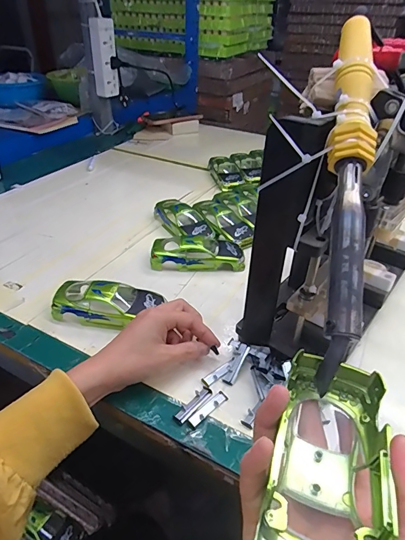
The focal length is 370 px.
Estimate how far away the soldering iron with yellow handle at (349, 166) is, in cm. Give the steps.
Endpoints: (351, 17), (332, 380)
True size: about 23.5 cm
Apparent size = sqrt((351 - 332)^2 + (380 - 17)^2) = 363 px
Depth = focal length * true size / apparent size = 370 * 23.5 / 363 = 24.0 cm
